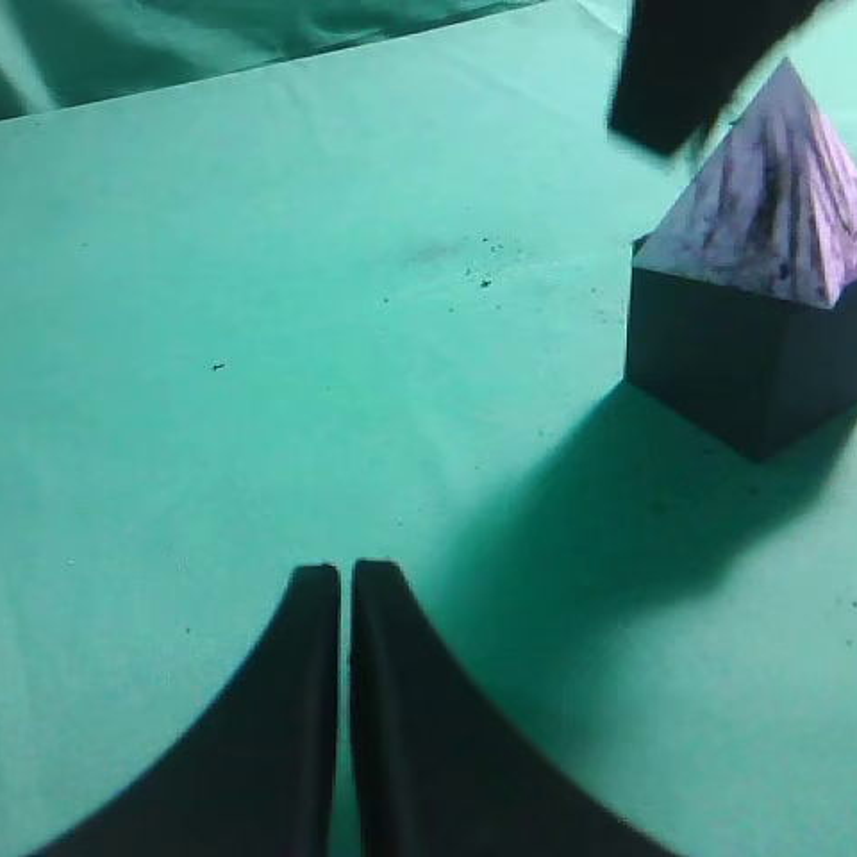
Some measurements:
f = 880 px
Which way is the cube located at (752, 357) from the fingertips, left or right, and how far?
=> 10.7 centimeters to the right, more or less.
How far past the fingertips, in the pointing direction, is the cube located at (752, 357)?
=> 11.9 centimeters forward.
